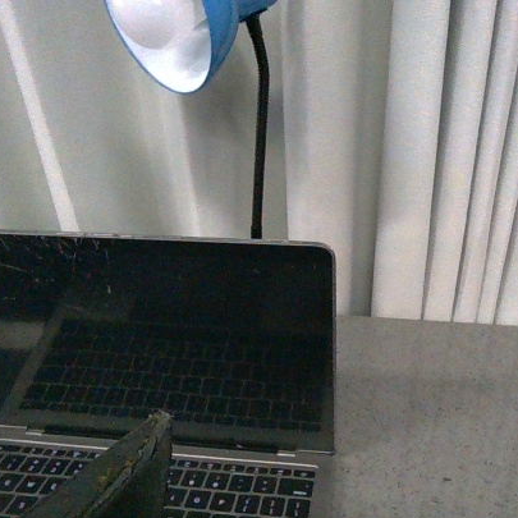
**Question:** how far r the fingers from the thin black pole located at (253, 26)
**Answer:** About 16 in straight-line.

